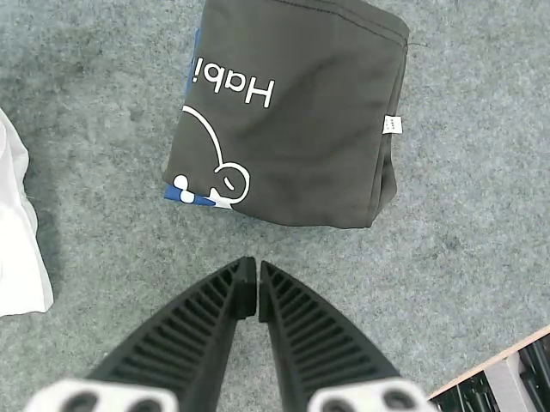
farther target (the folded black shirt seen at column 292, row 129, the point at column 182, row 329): The folded black shirt seen at column 292, row 129.
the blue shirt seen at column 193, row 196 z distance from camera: 0.277 metres.
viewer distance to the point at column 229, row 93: 0.262 metres.
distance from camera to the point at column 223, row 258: 0.290 metres.
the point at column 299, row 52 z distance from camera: 0.263 metres.
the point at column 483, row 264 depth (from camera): 0.330 metres.
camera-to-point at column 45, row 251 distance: 0.268 metres.
